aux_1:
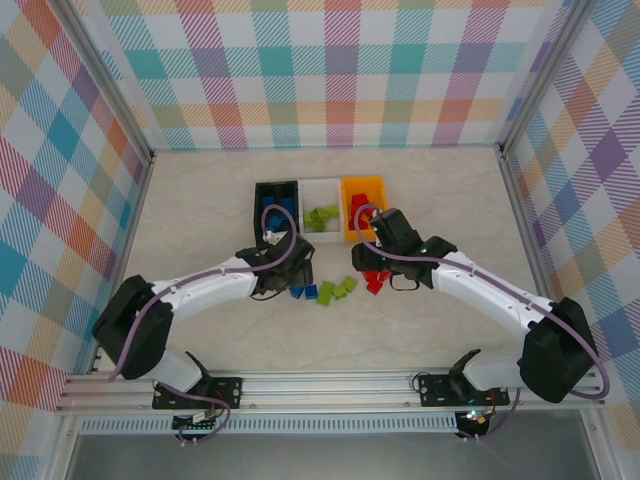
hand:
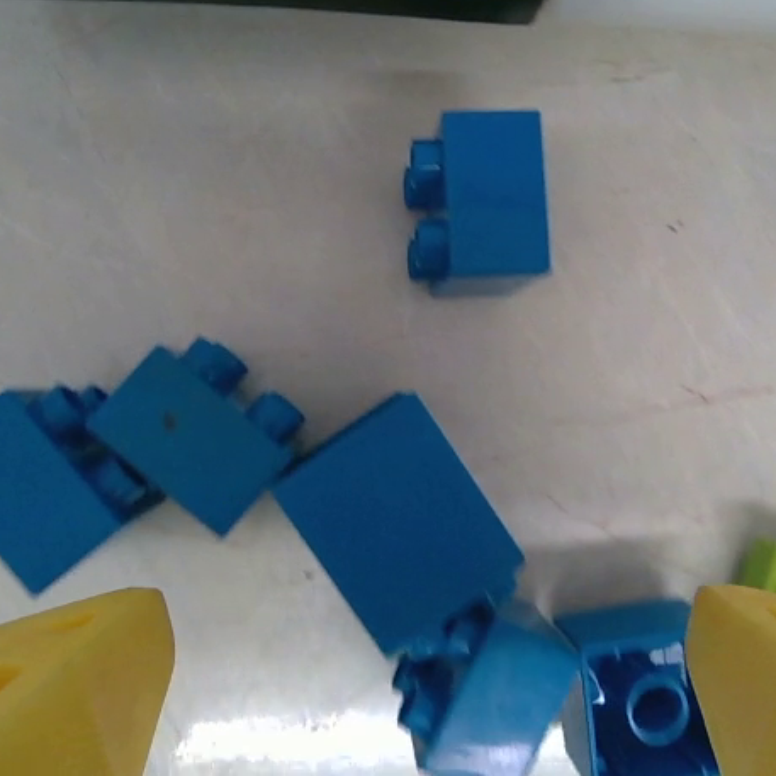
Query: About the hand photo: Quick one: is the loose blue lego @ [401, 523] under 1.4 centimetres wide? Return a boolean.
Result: false
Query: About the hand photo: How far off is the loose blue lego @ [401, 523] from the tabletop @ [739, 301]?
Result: 10.2 centimetres
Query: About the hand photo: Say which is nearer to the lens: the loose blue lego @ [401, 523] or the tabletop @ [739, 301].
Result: the loose blue lego
